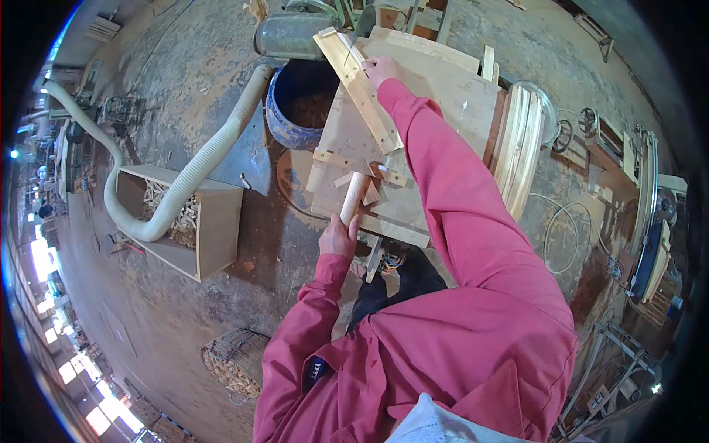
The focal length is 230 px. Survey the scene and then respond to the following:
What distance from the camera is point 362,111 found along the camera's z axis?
530 mm

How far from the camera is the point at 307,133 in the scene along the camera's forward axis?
81.0 cm

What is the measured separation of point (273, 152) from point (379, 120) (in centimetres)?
111.9

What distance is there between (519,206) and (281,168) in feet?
4.450

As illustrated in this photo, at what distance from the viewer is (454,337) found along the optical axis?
0.664ft

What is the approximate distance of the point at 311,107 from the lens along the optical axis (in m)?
1.181

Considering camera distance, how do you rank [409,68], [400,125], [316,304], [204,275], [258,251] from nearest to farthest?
[400,125] < [316,304] < [409,68] < [204,275] < [258,251]

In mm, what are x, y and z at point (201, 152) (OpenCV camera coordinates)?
(-814, -375, 960)

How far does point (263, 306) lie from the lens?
5.433ft

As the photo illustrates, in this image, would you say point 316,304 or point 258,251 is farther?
point 258,251

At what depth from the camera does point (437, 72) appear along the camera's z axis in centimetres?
49.5

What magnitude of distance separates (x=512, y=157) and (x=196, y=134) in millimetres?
2112

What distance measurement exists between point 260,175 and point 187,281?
1.362 metres

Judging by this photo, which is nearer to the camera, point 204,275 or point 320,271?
point 320,271

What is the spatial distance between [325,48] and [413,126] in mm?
393

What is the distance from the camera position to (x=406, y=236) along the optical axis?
0.611m

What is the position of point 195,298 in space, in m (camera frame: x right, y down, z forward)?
(-1.608, 0.759, 1.776)

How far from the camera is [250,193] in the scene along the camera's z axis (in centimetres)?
149.4

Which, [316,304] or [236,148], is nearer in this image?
[316,304]

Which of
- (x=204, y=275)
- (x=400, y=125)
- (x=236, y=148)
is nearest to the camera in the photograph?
(x=400, y=125)

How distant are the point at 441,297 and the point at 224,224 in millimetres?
1364

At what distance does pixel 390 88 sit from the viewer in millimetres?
414

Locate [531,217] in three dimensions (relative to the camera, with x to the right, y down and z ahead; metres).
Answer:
(1.316, -0.042, 1.334)
